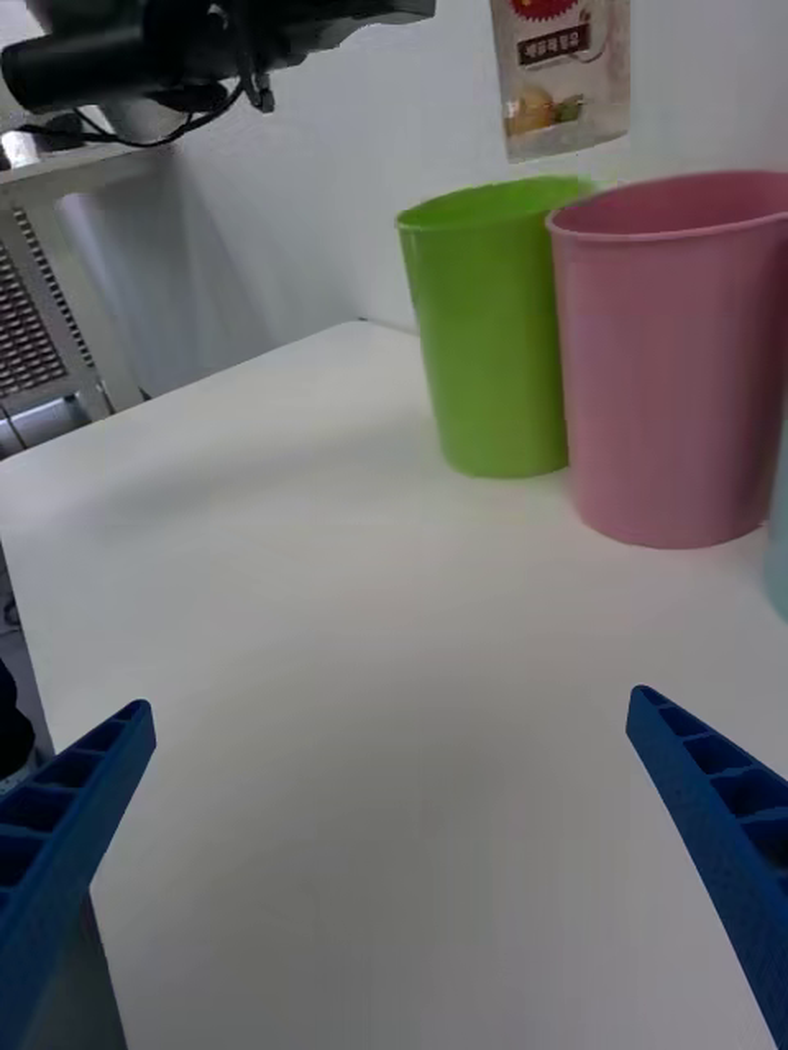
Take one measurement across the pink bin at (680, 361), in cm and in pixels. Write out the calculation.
Actual size ≈ 26.3 cm
Edge pixels: (667, 178), (667, 548)
Size in the image = 548 - 178 = 370 px
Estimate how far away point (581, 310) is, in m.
0.40
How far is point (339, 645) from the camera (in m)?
0.44
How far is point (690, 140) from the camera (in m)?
0.48
